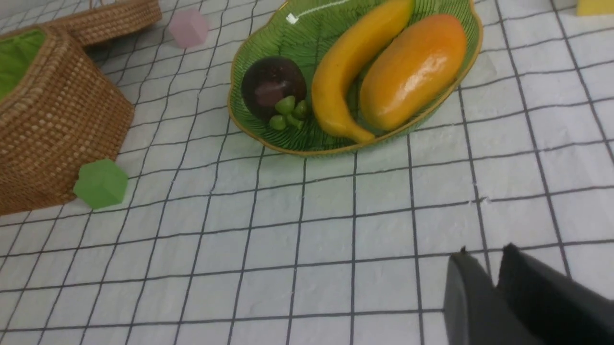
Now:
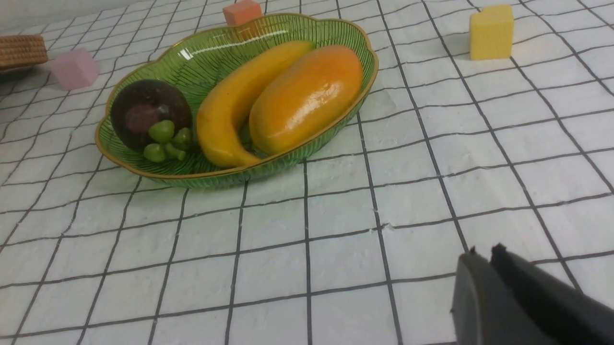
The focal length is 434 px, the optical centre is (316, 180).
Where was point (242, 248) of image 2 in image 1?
[357, 212]
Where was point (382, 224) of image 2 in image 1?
[480, 197]
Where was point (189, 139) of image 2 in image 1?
[306, 110]
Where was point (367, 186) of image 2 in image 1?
[467, 158]
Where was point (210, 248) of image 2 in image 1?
[331, 211]
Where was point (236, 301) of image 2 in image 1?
[357, 257]
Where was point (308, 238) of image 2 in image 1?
[413, 207]
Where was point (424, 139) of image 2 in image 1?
[523, 110]
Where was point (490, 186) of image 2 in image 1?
[585, 163]
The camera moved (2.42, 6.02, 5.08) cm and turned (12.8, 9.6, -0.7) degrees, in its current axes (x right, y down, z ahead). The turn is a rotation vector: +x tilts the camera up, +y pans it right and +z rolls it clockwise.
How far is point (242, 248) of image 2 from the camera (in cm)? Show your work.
In image 1: (357, 212)
Lens distortion: small
Without the rotation = (357, 212) rotated by (-12.8, -9.6, 0.7) degrees = (283, 313)
Shift in y = 313 - 248 = 65 px
Pixels from centre = 313 - 180 = 133 px
Depth = (focal length · move down - pixels from centre · move ahead) / shift = (434 · 6.02 - 133 · 5.08) / 65 = (2612.68 - 675.64) / 65 = 1937.04 / 65 = 29.8 cm
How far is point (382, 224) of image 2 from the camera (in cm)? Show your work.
In image 1: (480, 197)
Lens distortion: small
Without the rotation = (480, 197) rotated by (-12.8, -9.6, 0.7) degrees = (404, 295)
Shift in y = 295 - 224 = 71 px
Pixels from centre = 295 - 180 = 115 px
Depth = (focal length · move down - pixels from centre · move ahead) / shift = (434 · 6.02 - 115 · 5.08) / 71 = (2612.68 - 584.2) / 71 = 2028.48 / 71 = 28.6 cm
